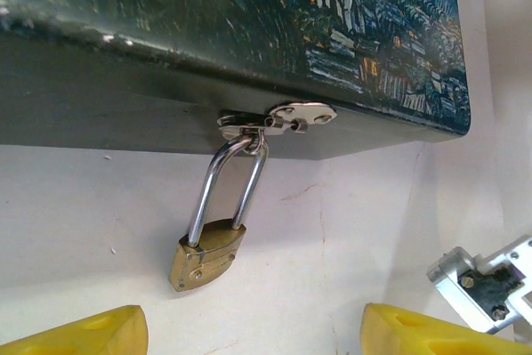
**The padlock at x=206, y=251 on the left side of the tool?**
yes

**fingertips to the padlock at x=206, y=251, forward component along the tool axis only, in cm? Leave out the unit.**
4.0

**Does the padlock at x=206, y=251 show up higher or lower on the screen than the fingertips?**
higher

